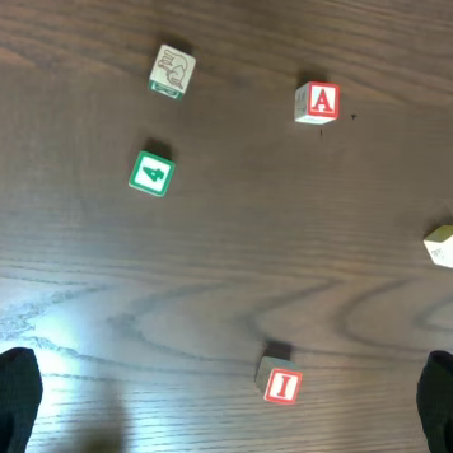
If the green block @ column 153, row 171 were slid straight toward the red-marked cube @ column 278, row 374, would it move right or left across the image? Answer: Right
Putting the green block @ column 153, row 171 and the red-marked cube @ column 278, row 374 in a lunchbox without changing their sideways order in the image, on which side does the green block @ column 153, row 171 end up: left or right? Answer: Left
